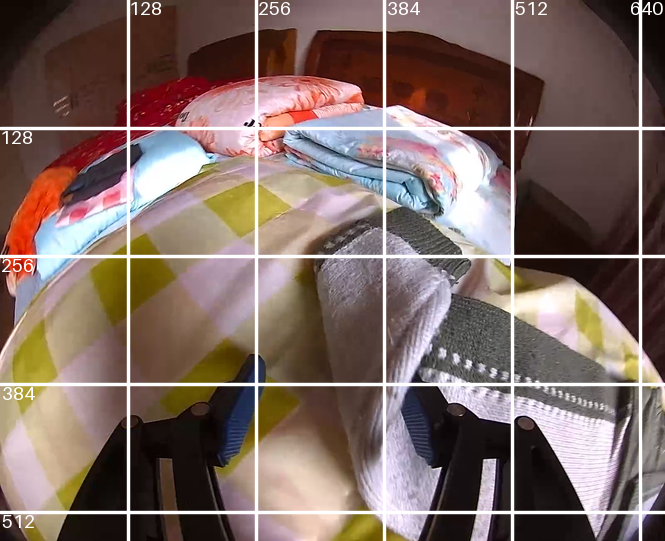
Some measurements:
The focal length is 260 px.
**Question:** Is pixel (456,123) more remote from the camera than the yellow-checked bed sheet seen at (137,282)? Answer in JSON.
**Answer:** {"estimate": true}

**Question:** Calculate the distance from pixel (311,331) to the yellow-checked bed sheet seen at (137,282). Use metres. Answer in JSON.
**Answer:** {"estimate_m": 0.121}

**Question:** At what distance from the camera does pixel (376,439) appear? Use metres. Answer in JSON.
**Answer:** {"estimate_m": 0.082}

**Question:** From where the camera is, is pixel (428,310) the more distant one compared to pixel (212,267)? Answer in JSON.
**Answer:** {"estimate": false}

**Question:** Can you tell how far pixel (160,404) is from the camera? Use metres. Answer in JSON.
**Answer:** {"estimate_m": 0.100}

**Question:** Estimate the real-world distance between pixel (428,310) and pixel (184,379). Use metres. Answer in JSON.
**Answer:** {"estimate_m": 0.122}

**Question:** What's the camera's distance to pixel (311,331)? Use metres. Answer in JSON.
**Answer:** {"estimate_m": 0.135}

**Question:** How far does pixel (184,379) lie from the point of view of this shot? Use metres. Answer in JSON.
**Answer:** {"estimate_m": 0.111}

